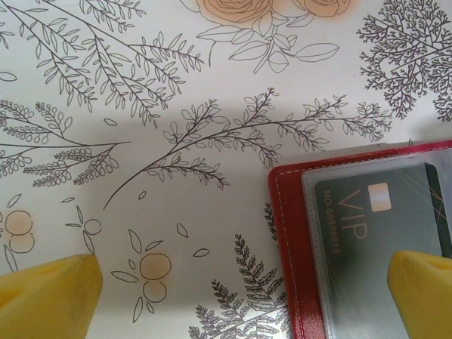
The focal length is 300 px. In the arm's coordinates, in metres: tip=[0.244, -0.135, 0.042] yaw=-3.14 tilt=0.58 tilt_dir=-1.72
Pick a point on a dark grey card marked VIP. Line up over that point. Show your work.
Dark grey card marked VIP: pixel (374, 218)
Going straight down, the gripper lands at: (238, 248)
Error right in the picture ≈ 0.055 m
Error up in the picture ≈ 0.012 m
Picture right, in the arm's axes = (cos(yaw), sin(yaw)) = (cos(-3.14), sin(-3.14)) = (-1.000, -0.002)
Picture up, in the arm's axes = (-sin(yaw), cos(yaw)) = (0.002, -1.000)
Move = error right * picture right + error up * picture up = 0.055 * (-1.000, -0.002) + 0.012 * (0.002, -1.000) = (-0.055, -0.012) m
Goal = tip + move = (0.244, -0.135) + (-0.055, -0.012) = (0.189, -0.147) m
Length of the move = sqrt((-0.055)^2 + (-0.012)^2) = 0.056 m
Lined up before moving (within 0.02 m)? 0.056 >= 0.02, so no
